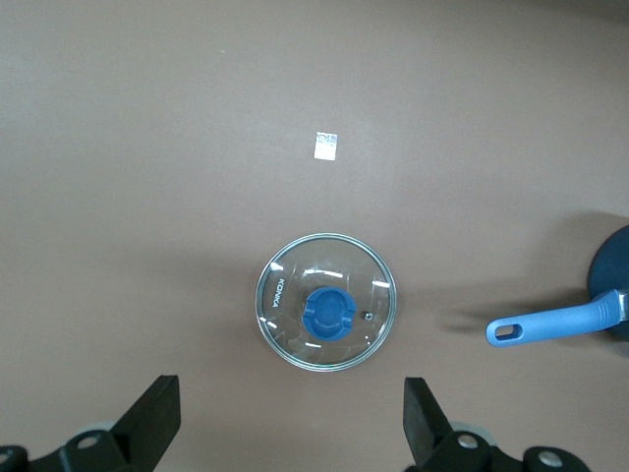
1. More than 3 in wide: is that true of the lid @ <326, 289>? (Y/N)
Y
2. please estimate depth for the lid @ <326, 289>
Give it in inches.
About 16 in
